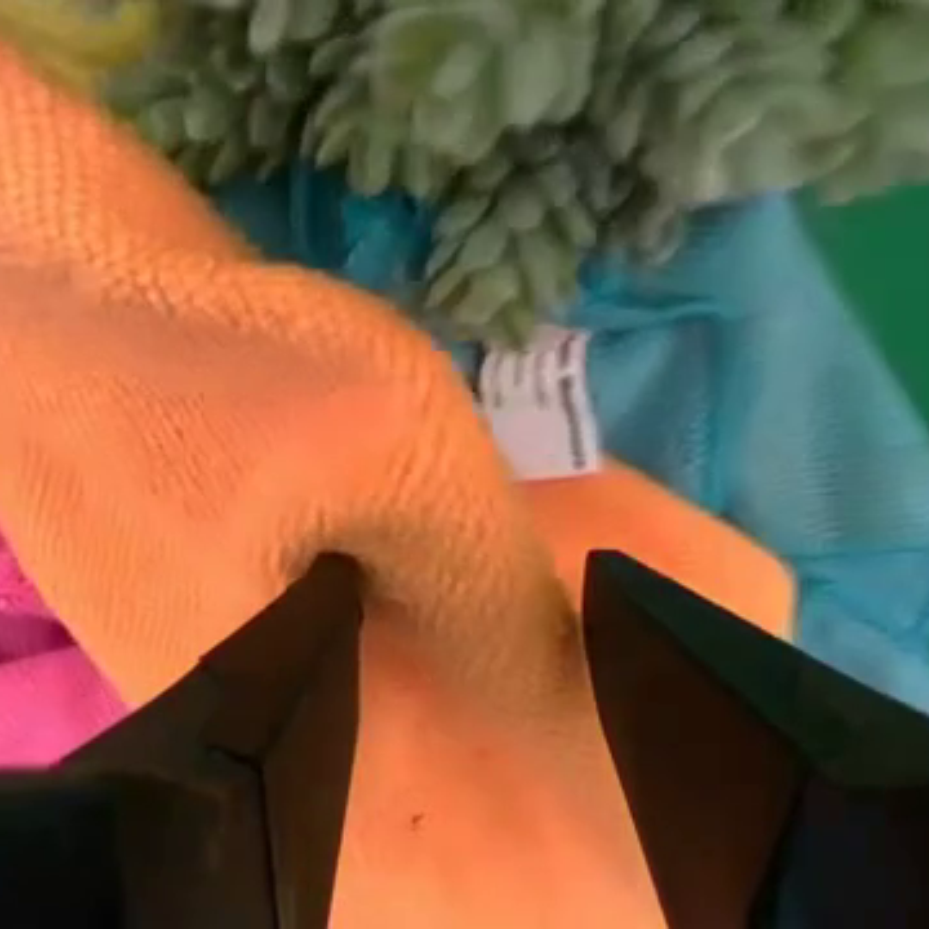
To line up with the orange cloth at pixel (210, 421), the gripper should sidestep left.
Taking the white paper tag at pixel (530, 385) as reference, the orange cloth at pixel (210, 421) appears on the left side in the photo.
